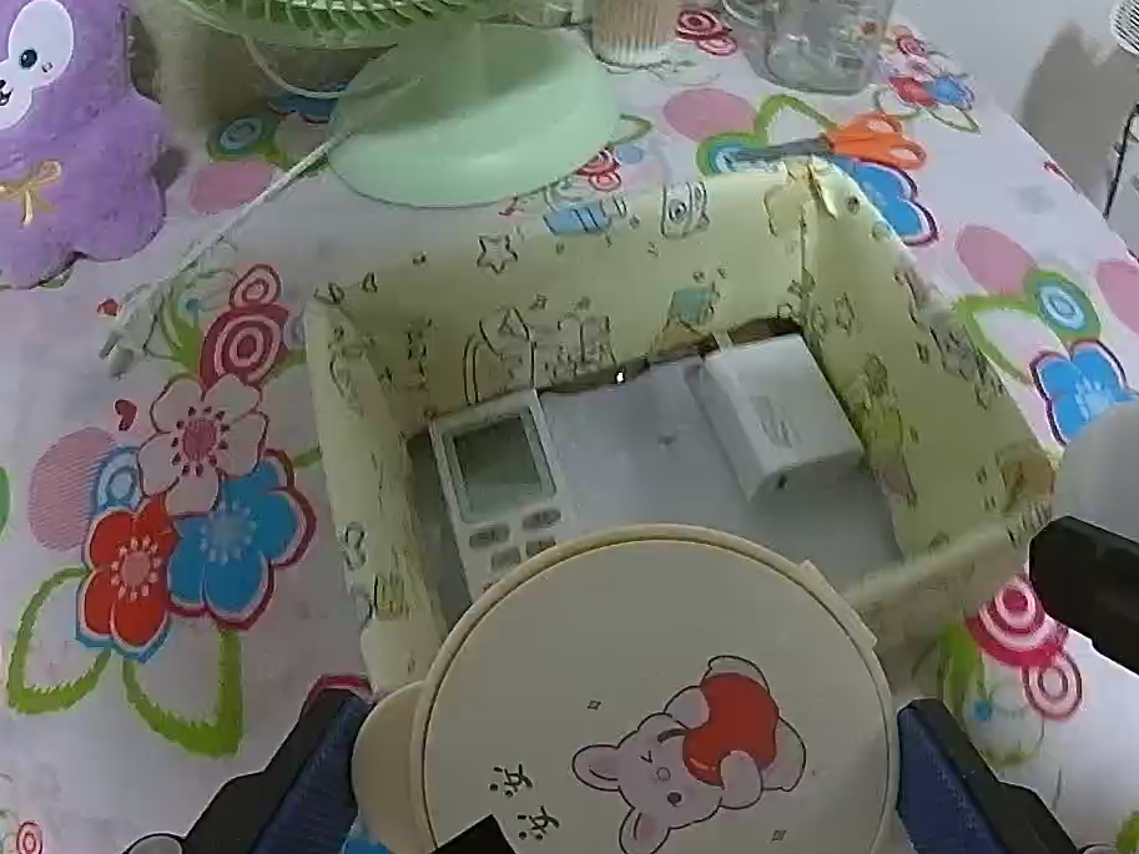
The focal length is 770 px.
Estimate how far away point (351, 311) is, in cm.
23.1
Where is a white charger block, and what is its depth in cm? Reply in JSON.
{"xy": [780, 425], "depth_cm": 27.7}
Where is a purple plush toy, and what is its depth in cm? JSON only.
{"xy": [53, 126], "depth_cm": 27.7}
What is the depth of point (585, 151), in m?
0.388
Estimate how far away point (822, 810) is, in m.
0.104
